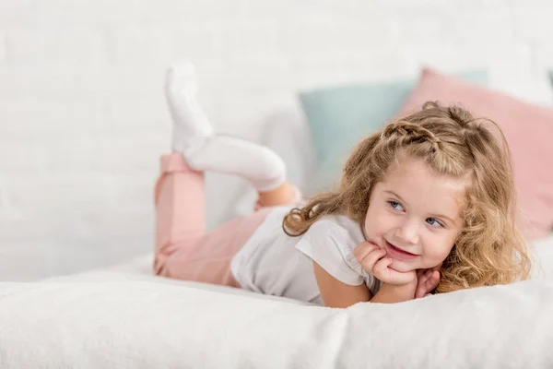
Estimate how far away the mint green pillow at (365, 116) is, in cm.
234.4
